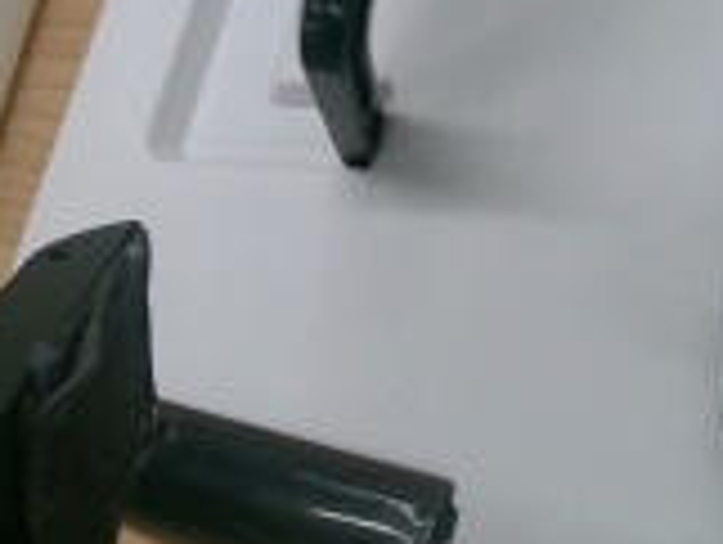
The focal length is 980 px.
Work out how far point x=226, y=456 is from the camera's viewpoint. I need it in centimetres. 15.2
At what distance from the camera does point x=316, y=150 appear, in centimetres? 17.3
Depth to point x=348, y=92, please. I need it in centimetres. 13.3
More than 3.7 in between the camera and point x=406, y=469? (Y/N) Y
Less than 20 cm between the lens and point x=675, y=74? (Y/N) Y
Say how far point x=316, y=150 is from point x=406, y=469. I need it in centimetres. 6.2
